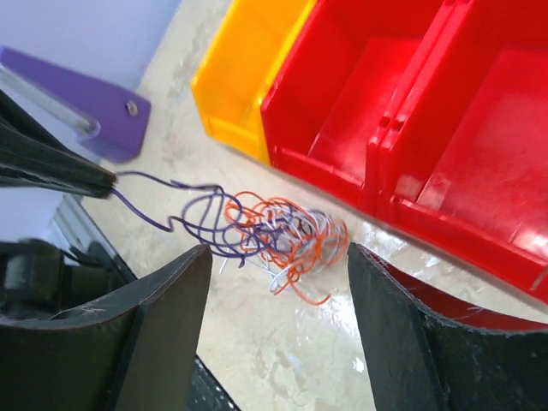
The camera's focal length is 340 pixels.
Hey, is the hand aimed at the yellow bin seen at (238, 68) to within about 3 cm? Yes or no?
No.
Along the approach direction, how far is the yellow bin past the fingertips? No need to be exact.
Approx. 29 cm.
